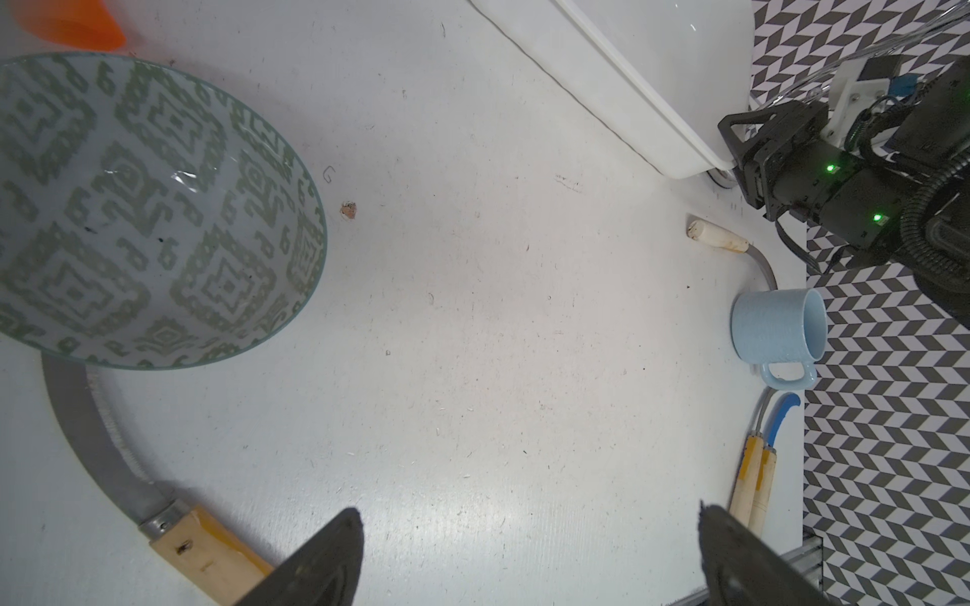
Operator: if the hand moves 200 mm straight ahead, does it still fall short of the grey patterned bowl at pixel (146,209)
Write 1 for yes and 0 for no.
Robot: 0
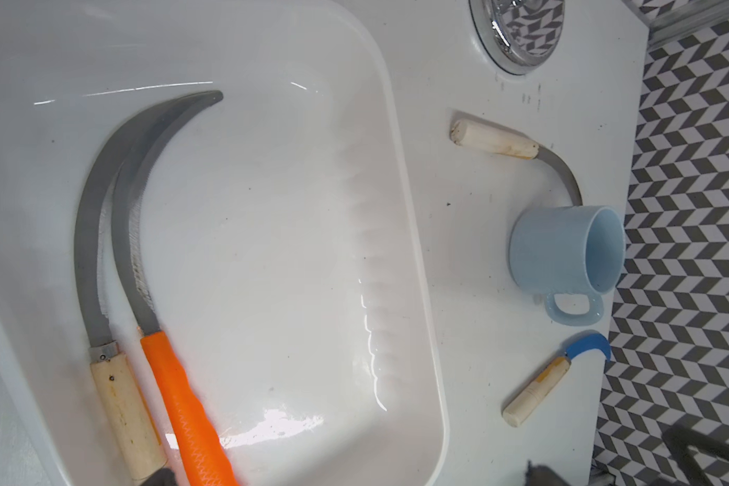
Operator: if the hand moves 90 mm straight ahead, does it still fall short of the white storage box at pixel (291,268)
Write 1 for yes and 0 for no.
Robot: 1
